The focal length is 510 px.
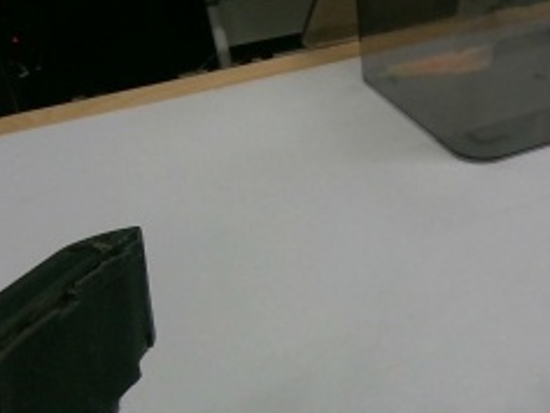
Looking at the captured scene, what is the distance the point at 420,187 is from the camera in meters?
0.27

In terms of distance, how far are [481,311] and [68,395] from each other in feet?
0.54

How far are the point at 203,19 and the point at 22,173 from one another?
144.2 centimetres

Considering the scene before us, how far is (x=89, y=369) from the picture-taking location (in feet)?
0.24

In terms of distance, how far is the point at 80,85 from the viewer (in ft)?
6.10

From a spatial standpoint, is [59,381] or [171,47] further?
[171,47]

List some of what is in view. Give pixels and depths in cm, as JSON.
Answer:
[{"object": "table", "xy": [348, 302], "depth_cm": 21.0}]

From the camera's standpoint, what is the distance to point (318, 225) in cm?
25.7

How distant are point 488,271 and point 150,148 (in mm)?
237

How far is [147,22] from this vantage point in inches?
63.08

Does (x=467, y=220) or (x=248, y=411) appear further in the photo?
(x=467, y=220)

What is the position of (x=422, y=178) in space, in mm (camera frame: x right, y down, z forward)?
(83, -16, 276)

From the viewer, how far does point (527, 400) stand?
0.16 metres

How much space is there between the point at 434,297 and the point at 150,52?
1.60m

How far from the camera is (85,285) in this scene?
0.243ft

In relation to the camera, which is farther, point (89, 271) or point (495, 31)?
point (495, 31)

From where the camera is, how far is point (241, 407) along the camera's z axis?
0.18 metres

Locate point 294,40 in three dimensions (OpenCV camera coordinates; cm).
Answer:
(7.5, -56.9, 178.3)
